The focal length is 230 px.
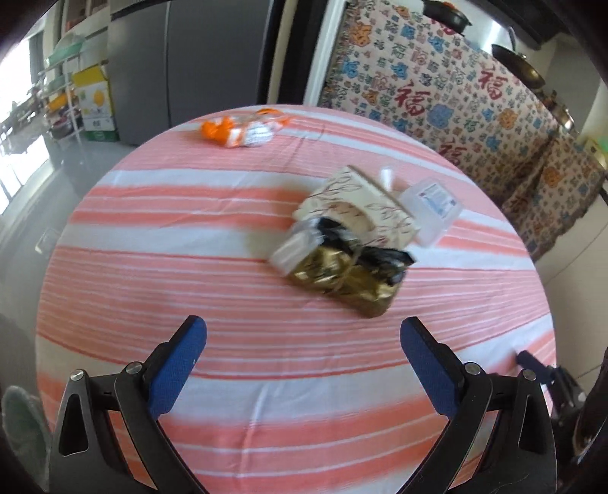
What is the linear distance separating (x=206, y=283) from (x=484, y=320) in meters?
0.240

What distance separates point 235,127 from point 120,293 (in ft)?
0.620

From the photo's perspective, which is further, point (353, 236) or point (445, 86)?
point (445, 86)

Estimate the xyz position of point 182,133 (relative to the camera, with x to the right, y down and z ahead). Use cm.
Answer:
(-14.9, -14.8, 23.8)

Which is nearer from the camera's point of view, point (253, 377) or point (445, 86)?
point (253, 377)

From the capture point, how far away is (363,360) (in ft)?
0.436

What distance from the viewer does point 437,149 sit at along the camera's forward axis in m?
0.727

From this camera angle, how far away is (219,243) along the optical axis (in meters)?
0.162

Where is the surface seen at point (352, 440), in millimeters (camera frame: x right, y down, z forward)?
(29, 109, 103)

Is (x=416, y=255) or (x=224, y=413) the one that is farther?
(x=416, y=255)

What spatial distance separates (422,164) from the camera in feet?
1.020

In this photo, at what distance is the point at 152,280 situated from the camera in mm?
135

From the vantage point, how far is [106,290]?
0.396 ft

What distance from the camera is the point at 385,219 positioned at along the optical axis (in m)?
0.153

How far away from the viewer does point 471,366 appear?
0.063 metres

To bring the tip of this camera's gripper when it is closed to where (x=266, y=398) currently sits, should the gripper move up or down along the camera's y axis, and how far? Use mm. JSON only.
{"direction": "down", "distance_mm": 45}

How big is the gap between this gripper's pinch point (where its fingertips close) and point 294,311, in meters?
0.015

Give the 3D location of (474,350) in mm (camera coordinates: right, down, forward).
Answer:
(146, 82, 148)

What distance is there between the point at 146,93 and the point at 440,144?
122.5cm

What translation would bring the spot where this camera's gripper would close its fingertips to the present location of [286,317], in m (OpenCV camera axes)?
(-0.010, 0.004, 0.011)

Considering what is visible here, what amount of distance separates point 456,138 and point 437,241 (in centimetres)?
75.4

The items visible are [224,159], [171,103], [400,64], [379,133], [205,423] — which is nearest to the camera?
[205,423]

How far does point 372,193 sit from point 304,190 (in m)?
0.072

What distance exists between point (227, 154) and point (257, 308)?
17.0 centimetres

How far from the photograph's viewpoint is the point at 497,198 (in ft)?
2.601

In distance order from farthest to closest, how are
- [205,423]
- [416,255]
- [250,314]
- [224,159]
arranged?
[224,159], [416,255], [250,314], [205,423]

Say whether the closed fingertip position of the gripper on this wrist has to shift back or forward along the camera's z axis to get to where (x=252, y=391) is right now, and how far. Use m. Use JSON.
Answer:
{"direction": "back", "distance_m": 0.019}
